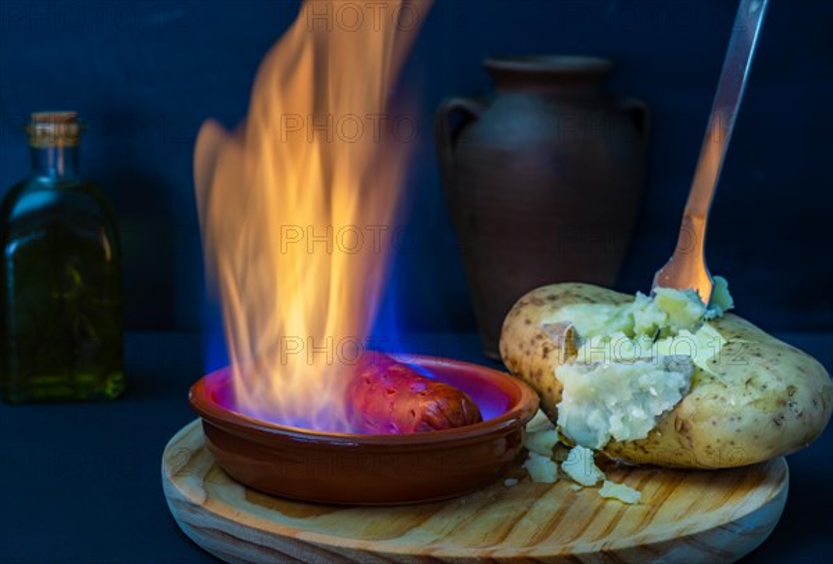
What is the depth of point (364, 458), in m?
0.946
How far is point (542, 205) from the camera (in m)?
1.237
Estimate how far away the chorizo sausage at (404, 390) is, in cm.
97.5
